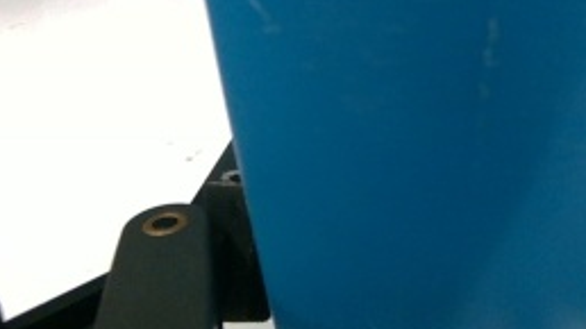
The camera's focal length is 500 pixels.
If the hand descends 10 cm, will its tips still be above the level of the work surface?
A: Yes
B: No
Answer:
B
